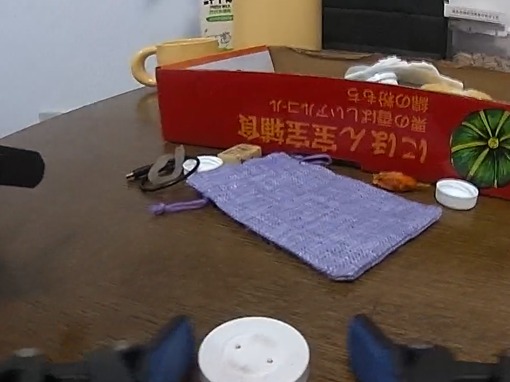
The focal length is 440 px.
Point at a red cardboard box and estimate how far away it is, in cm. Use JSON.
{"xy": [278, 99], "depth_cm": 33.0}
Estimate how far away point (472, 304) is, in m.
0.187
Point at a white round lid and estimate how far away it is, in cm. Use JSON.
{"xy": [252, 361], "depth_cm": 14.7}
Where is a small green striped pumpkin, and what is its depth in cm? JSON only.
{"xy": [490, 147], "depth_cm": 27.3}
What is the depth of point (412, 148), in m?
0.301
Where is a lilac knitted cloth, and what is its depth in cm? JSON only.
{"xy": [340, 224], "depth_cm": 24.9}
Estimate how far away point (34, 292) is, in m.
0.200
